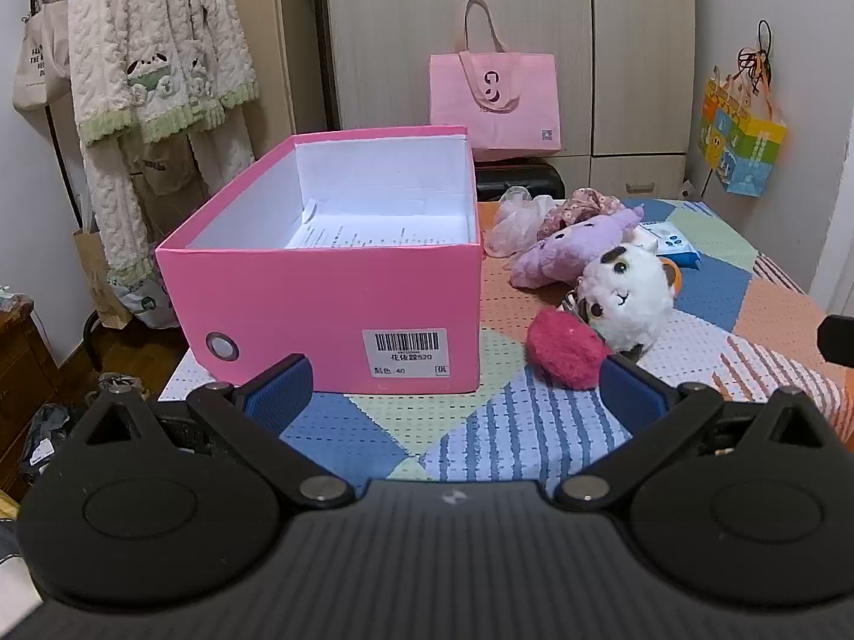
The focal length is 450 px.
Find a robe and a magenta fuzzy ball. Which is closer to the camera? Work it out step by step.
Robe: at (153, 40), depth ≈ 73.0 cm
Magenta fuzzy ball: at (567, 352), depth ≈ 26.3 cm
Depths: 26.3 < 73.0
Closer: magenta fuzzy ball
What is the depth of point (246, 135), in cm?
119.9
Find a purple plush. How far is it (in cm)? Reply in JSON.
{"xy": [567, 250], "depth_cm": 32.2}
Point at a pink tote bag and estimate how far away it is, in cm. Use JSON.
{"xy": [495, 100], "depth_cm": 102.9}
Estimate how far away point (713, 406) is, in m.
0.076
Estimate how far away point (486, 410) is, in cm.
26.7
